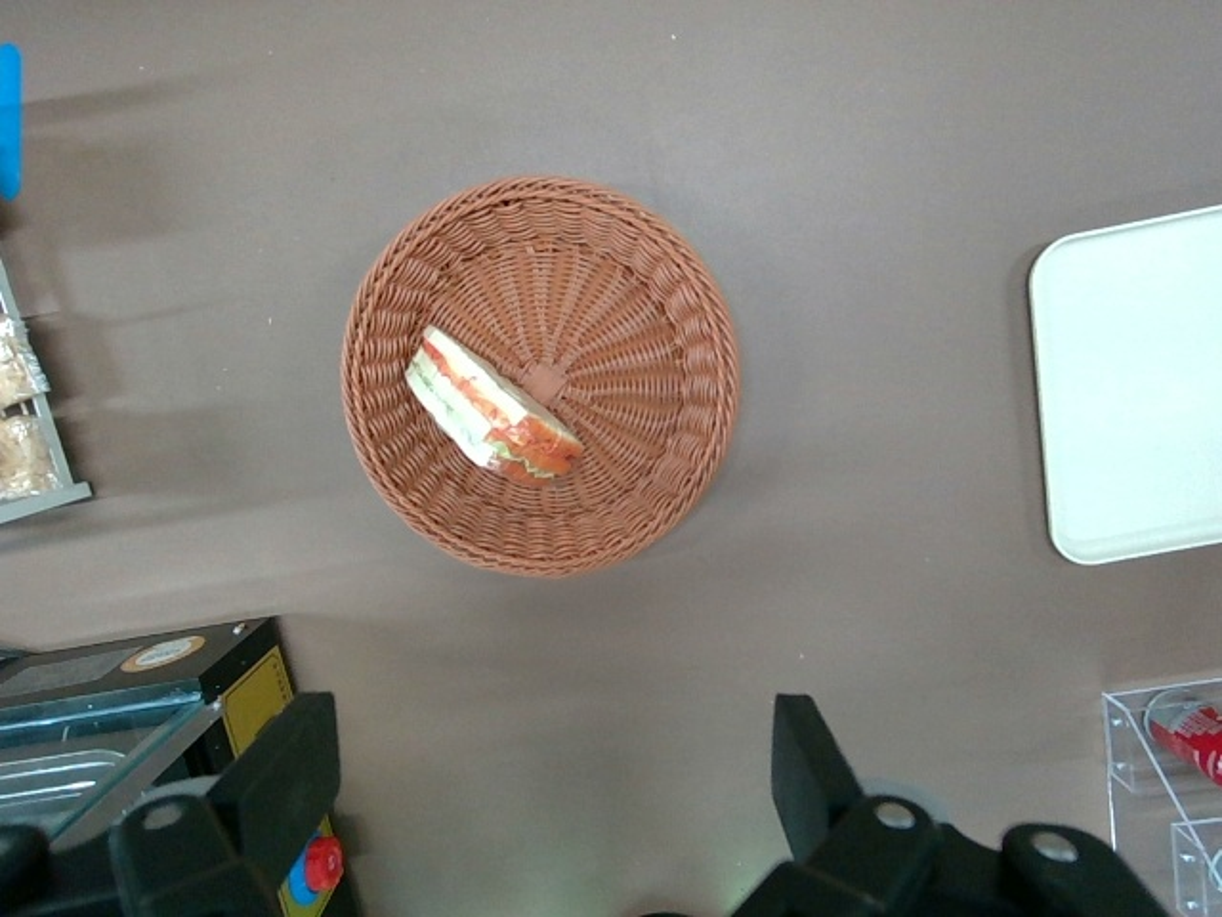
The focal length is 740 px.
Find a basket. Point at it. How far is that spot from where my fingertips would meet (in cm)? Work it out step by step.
Where the fingertips would meet: pixel (561, 705), depth ≈ 16.3 cm
Basket: pixel (558, 277), depth ≈ 57.3 cm
Forward = object depth - fingertip depth = 57.3 - 16.3 = 41.0 cm
Right of the fingertips ≈ -3.3 cm
Down from the fingertips ≈ -20.0 cm
Straight-line distance = sqrt(forward^2 + right^2 + down^2) = sqrt(41.0^2 + (-3.3)^2 + (-20.0)^2) = 45.7 cm
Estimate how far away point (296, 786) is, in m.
0.13
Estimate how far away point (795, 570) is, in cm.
62.6
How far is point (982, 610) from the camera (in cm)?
62.7
